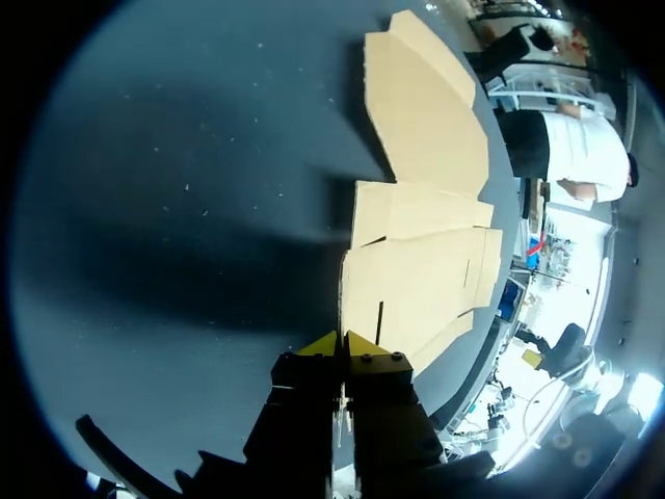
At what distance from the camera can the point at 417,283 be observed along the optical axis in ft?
0.615

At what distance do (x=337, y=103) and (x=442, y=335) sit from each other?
0.953ft

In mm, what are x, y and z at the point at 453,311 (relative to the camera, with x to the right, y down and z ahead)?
(154, 75, 268)

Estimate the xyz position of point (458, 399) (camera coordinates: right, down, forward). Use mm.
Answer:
(650, 794, 900)

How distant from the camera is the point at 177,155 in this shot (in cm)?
6.7

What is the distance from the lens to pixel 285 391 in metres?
0.065

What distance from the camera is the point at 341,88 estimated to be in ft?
0.347

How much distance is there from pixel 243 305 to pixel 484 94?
481 mm

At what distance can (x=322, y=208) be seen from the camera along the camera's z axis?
11.9cm

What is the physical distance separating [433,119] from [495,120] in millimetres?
308

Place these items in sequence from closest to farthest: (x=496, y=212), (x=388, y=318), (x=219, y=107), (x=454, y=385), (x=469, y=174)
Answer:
(x=219, y=107)
(x=388, y=318)
(x=469, y=174)
(x=496, y=212)
(x=454, y=385)

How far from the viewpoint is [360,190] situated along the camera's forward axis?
5.01 inches

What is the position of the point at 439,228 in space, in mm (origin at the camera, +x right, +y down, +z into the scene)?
(91, -27, 191)

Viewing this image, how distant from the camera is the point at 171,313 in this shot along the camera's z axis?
0.079 m

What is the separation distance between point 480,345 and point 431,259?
58.5cm

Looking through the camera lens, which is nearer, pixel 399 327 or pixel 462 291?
pixel 399 327

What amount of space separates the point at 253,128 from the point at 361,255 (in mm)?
97

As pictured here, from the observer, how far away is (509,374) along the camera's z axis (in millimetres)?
2881

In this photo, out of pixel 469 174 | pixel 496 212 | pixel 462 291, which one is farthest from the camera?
pixel 496 212

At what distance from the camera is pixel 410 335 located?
8.13 inches

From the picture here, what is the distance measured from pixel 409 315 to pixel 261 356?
0.450 ft

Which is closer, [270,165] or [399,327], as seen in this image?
[270,165]

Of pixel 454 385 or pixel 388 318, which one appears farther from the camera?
pixel 454 385
